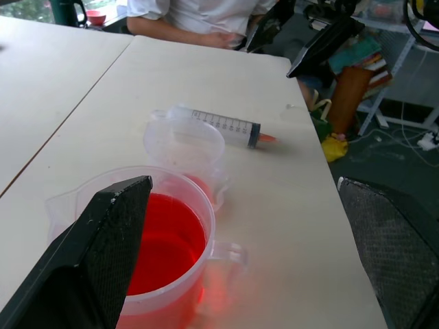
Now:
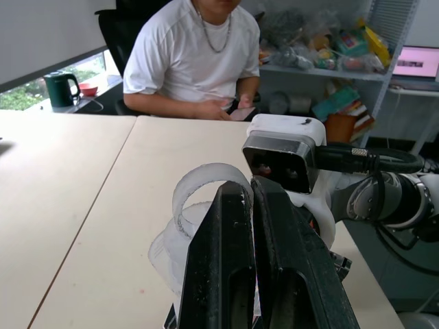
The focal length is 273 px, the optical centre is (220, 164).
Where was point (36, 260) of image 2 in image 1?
[16, 143]
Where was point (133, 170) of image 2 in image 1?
[122, 82]
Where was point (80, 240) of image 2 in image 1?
[60, 133]
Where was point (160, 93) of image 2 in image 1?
[165, 20]
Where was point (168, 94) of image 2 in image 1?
[173, 23]
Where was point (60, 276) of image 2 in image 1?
[37, 158]
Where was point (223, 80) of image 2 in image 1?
[233, 12]
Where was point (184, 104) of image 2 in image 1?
[189, 34]
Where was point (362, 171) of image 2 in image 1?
moved
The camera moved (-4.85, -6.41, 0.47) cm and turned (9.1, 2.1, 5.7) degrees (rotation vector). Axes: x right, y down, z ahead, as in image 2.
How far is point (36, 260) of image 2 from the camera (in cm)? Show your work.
Match in image 1: (16, 143)
Lens distortion: small
With the camera's turn undone = (16, 143) rotated by (-9.1, -2.1, -5.7) degrees = (0, 208)
Disparity in y = 208 - 260 = -52 px
Pixels from centre = 208 - 164 = 44 px
Depth = (focal length · move down - pixels from centre · move ahead) / disparity = (273 · (-6.41) - 44 · 0.47) / (-52) = (-1749.93 - 20.68) / (-52) = -1770.61 / (-52) = 34.1 cm
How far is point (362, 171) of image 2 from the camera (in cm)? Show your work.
Match in image 1: it moved, so can't triangulate
Depth ≈ 16.1 cm
